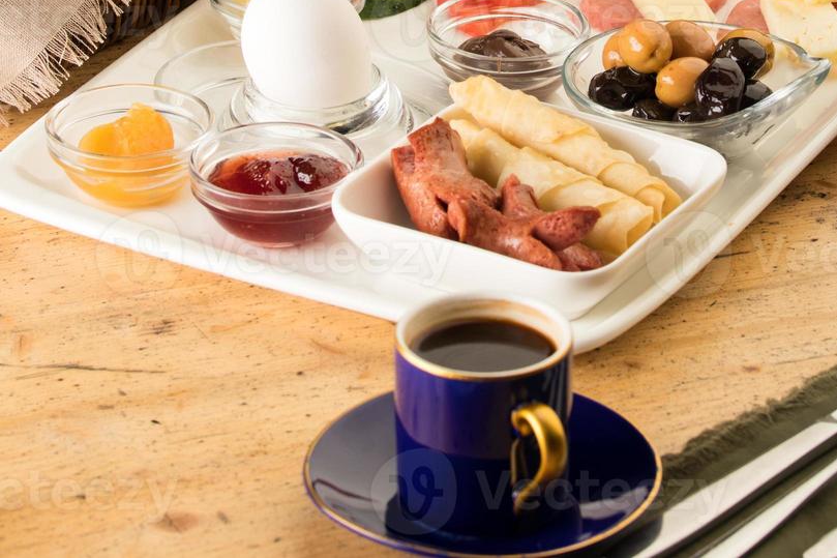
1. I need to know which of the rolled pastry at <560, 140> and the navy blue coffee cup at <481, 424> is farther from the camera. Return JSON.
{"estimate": "rolled pastry"}
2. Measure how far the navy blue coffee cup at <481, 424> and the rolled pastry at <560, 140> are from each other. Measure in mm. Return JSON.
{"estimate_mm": 193}
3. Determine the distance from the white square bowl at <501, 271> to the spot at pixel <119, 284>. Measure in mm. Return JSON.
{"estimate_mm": 149}
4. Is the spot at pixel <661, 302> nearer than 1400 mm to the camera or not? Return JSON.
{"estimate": true}
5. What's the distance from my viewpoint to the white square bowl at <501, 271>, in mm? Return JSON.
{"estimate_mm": 725}
